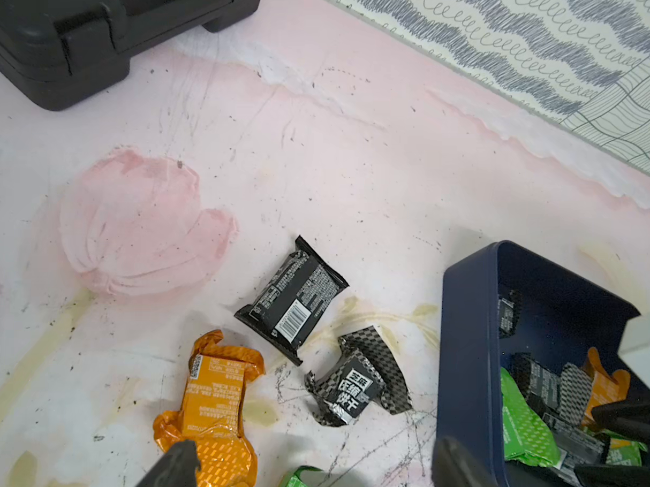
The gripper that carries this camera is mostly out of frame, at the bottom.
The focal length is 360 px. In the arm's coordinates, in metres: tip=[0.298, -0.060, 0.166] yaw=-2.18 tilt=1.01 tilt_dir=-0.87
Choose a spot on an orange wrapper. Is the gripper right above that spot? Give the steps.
Orange wrapper: pixel (206, 422)
Going straight down, the gripper lands at: (228, 462)
Error right in the picture ≈ -0.015 m
Error up in the picture ≈ 0.019 m
Picture right, in the arm's axes = (cos(yaw), sin(yaw)) = (cos(-2.18), sin(-2.18)) = (-0.572, -0.820)
Picture up, in the arm's axes = (-sin(yaw), cos(yaw)) = (0.820, -0.572)
Move = error right × picture right + error up × picture up = -0.015 × (-0.572, -0.820) + 0.019 × (0.820, -0.572) = (0.024, 0.001) m
Goal = tip + move = (0.298, -0.060) + (0.024, 0.001) = (0.322, -0.059) m
Length of the move = √(0.024² + 0.001²) = 0.024 m
Lined up (within 0.02 m)? 0.024 ≥ 0.02, so no
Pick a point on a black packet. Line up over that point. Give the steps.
Black packet: pixel (285, 313)
Going straight down, the gripper lands at: (228, 462)
Error right in the picture ≈ 0.030 m
Error up in the picture ≈ 0.085 m
Picture right, in the arm's axes = (cos(yaw), sin(yaw)) = (cos(-2.18), sin(-2.18)) = (-0.572, -0.820)
Picture up, in the arm's axes = (-sin(yaw), cos(yaw)) = (0.820, -0.572)
Move = error right × picture right + error up × picture up = 0.030 × (-0.572, -0.820) + 0.085 × (0.820, -0.572) = (0.053, -0.073) m
Goal = tip + move = (0.298, -0.060) + (0.053, -0.073) = (0.351, -0.133) m
Length of the move = √(0.053² + (-0.073)²) = 0.090 m
Lined up already (within 0.02 m)? 0.090 ≥ 0.02, so no
